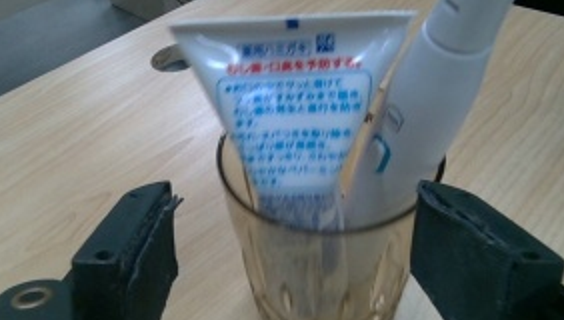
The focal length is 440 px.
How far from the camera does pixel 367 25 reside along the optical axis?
14.4 centimetres

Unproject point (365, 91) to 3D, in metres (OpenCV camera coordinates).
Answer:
(0.026, -0.022, 0.145)

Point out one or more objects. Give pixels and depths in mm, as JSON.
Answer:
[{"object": "white toothbrush handle", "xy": [443, 77], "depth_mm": 119}]

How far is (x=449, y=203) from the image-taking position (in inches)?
3.57

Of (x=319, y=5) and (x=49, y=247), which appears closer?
(x=49, y=247)

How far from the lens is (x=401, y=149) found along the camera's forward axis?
137 millimetres

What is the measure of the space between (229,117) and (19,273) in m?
0.181

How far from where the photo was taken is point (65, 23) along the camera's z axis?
1742 mm

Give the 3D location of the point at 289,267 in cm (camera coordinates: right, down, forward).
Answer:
(0.2, 4.0, 16.0)

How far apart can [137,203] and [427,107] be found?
0.273 feet

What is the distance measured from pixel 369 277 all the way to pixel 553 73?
0.885 ft

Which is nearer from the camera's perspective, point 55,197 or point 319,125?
point 319,125

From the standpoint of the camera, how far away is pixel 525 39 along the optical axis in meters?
0.380

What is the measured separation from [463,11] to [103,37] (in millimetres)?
1738

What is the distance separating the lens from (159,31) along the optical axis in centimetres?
44.0

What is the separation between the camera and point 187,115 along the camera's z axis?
337 mm

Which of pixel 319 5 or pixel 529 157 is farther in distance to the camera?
pixel 319 5

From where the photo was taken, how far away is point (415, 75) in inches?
4.89
